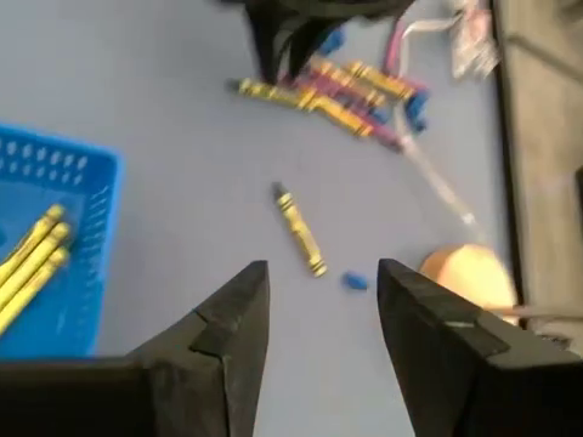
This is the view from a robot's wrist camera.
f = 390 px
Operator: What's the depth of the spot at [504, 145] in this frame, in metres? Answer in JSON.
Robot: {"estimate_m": 0.553}
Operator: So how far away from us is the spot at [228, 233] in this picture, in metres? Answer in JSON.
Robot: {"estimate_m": 0.317}
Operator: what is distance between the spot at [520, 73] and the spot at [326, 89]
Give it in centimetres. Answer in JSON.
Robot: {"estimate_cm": 246.4}
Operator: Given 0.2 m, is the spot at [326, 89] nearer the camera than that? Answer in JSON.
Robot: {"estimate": false}
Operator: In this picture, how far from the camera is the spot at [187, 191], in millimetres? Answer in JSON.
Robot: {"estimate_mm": 304}
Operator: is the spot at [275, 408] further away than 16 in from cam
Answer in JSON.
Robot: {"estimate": false}
